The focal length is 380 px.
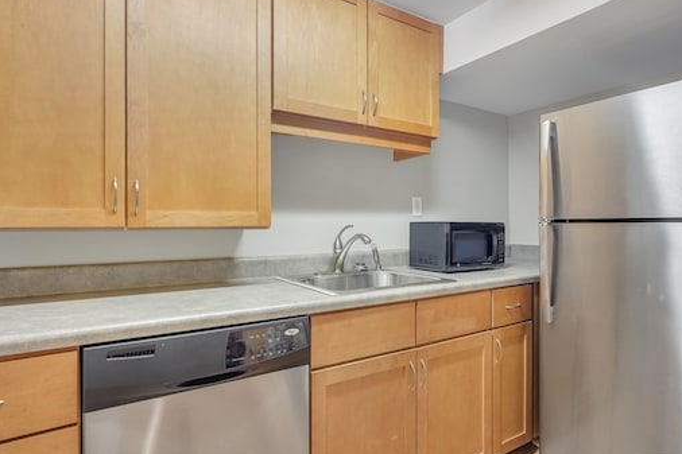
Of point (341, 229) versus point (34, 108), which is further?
point (341, 229)

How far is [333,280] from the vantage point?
1944mm

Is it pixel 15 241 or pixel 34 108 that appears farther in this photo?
pixel 15 241

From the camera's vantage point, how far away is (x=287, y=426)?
3.93 feet

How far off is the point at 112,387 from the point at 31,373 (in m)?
0.17

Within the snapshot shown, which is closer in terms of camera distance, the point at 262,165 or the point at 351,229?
the point at 262,165

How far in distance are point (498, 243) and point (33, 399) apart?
206cm

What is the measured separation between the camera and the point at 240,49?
4.71 ft

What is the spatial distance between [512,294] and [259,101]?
56.1 inches

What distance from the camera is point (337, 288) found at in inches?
76.9

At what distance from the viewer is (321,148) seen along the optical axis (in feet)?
6.63

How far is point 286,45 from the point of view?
5.04 feet

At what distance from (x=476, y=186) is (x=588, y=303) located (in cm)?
129

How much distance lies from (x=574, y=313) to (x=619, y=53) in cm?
126

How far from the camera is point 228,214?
1.43m

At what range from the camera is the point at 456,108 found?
2566 mm

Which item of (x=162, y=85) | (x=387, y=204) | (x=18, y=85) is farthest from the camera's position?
(x=387, y=204)

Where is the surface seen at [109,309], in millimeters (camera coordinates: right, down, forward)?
(-688, 245, 1140)

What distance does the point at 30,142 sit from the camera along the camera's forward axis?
1.11m

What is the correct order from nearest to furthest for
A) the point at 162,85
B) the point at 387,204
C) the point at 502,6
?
the point at 162,85 < the point at 502,6 < the point at 387,204

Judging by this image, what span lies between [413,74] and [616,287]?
4.23 feet

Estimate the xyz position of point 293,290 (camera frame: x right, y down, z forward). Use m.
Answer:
(-0.19, 0.25, 1.49)

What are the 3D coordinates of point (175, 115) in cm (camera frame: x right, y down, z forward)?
(-56, -38, 131)
